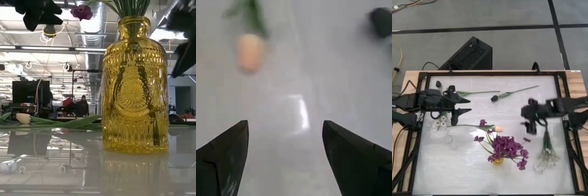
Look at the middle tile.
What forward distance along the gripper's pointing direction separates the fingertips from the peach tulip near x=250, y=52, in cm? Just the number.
13.7

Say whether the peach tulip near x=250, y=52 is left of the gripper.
yes

